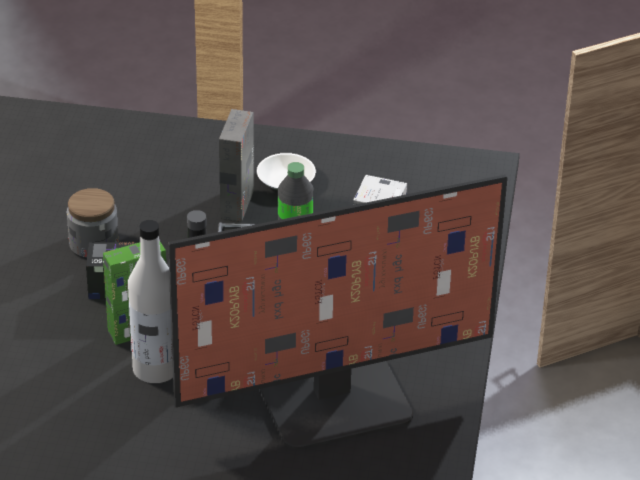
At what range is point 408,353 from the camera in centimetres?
330.8

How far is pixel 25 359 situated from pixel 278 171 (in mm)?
656

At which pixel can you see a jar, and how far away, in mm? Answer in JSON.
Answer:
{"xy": [91, 219], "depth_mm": 3541}

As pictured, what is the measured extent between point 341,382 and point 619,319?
1.55m

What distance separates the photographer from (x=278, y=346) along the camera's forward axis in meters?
3.20

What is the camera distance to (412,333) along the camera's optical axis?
3.28 metres

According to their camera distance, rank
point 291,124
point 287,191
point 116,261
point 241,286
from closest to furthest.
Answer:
point 241,286, point 116,261, point 287,191, point 291,124

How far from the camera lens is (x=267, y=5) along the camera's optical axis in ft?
19.16

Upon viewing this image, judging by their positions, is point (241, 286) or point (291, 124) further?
point (291, 124)

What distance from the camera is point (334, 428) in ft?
10.73

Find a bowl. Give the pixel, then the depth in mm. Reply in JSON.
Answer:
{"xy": [277, 168], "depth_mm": 3796}

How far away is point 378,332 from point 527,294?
5.531ft

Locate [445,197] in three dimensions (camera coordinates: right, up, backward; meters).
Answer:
(0.191, 0.065, -3.122)

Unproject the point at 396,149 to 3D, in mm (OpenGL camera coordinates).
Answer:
(144, 170, -3858)

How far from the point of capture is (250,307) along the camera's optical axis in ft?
10.27

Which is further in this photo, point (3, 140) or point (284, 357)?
point (3, 140)

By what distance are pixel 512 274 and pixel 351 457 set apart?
5.843 ft

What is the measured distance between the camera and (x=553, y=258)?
4.49m

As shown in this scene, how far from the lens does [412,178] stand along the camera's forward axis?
12.434 ft
